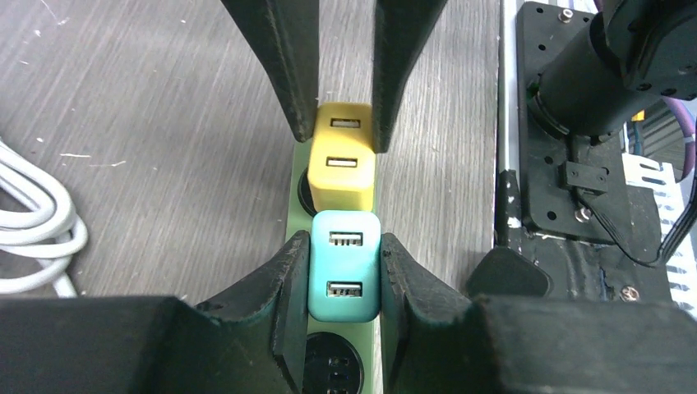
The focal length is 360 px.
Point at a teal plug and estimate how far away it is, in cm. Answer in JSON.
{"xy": [344, 233], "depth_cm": 13.0}
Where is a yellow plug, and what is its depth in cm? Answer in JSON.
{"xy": [342, 155], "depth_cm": 13.8}
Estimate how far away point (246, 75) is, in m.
0.249
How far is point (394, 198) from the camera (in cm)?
22.7
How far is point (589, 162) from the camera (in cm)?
24.0
